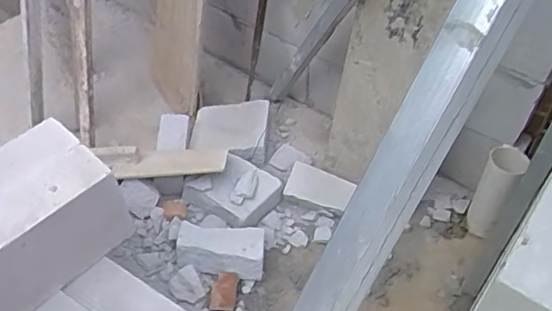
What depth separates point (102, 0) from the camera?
6.690 feet

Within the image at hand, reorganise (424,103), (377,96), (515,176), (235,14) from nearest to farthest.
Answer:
(424,103) < (515,176) < (377,96) < (235,14)

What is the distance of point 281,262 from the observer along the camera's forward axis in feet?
4.191

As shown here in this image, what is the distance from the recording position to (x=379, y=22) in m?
1.111

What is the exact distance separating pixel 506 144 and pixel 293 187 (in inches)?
19.00

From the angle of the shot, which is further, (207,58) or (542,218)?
(207,58)

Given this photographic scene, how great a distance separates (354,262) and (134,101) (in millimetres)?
1347

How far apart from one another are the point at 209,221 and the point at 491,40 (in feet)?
3.422

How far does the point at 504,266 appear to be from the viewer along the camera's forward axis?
0.636 meters

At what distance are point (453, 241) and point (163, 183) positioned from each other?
0.698 metres

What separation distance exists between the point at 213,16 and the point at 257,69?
20.1 cm

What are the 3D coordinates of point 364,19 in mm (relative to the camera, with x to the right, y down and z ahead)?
(181, -278, 1145)

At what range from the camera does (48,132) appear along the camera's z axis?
102.8 centimetres

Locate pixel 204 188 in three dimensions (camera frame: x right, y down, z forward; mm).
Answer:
(-171, 79, 1327)

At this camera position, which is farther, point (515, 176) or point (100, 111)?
point (100, 111)

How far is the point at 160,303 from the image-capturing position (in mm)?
1017

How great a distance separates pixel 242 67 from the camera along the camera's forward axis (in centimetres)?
161.9

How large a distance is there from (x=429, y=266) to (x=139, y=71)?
3.380 feet

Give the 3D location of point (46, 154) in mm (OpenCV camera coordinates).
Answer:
(-410, -2, 996)

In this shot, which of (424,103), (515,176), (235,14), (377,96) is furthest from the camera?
(235,14)

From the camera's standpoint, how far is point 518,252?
0.646 m

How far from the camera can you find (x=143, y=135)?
61.52 inches
